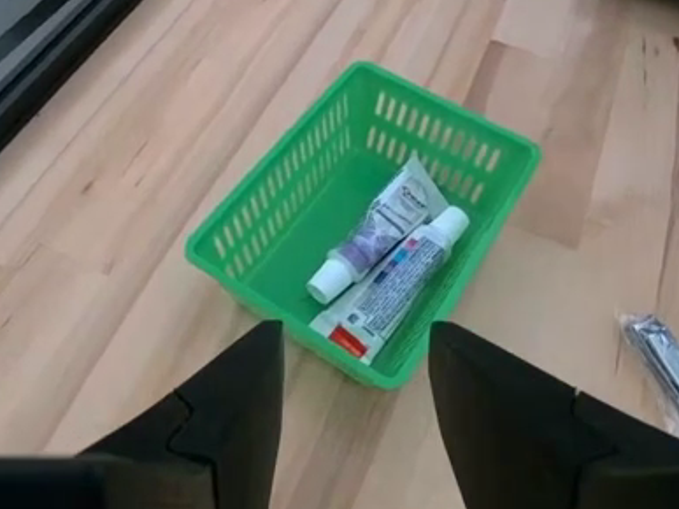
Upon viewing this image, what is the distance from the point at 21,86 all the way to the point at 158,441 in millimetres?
355

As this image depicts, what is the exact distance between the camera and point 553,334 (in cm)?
30.4

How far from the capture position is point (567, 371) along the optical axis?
0.294m

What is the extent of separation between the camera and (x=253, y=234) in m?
0.291

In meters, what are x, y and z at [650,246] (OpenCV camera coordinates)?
(0.178, -0.005, 0.336)

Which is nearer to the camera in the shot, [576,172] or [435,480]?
[435,480]

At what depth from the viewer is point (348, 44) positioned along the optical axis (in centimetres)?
40.5

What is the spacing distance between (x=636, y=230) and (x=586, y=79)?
124mm

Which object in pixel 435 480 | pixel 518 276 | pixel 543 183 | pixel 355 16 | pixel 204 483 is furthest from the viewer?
pixel 355 16

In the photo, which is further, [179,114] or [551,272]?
[179,114]

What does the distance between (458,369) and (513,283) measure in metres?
0.239

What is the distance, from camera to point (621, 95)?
0.396 meters

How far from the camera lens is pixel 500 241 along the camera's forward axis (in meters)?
0.331

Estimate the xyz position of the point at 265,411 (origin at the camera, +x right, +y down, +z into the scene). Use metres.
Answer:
(-0.011, 0.024, 0.085)

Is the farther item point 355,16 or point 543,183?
point 355,16

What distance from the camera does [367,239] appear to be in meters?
0.292

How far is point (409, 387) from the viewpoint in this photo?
11.19 inches

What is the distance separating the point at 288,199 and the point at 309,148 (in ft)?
0.096

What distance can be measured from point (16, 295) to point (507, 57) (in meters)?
0.353

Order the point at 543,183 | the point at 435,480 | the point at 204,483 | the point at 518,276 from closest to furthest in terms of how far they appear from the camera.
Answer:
the point at 204,483 → the point at 435,480 → the point at 518,276 → the point at 543,183

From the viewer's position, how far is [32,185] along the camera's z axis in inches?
12.84

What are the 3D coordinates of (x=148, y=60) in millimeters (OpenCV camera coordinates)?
(-132, -134, 383)

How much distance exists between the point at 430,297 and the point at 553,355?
0.070 metres
